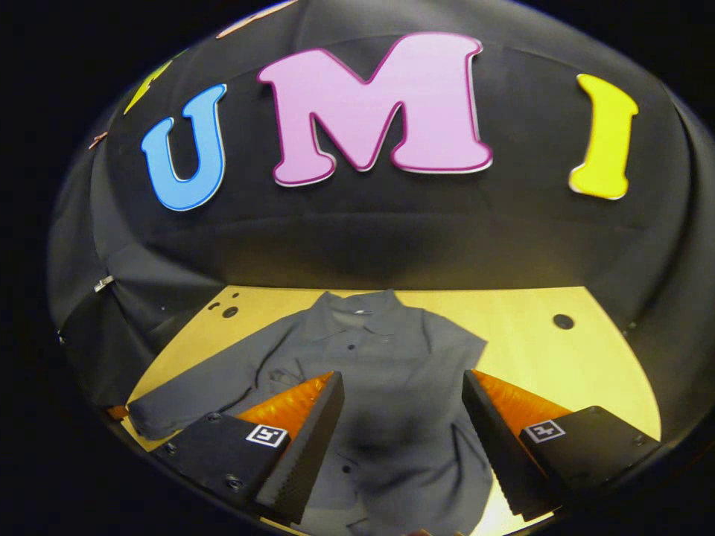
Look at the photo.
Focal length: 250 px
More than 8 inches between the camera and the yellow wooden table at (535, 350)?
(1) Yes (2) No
(1) Yes
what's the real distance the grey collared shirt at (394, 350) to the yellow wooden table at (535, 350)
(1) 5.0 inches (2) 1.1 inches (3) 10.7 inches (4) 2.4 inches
(3) 10.7 inches
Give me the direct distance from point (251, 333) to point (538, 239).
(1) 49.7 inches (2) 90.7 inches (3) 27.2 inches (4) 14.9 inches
(3) 27.2 inches
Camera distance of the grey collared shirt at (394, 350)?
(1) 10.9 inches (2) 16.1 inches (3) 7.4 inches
(2) 16.1 inches
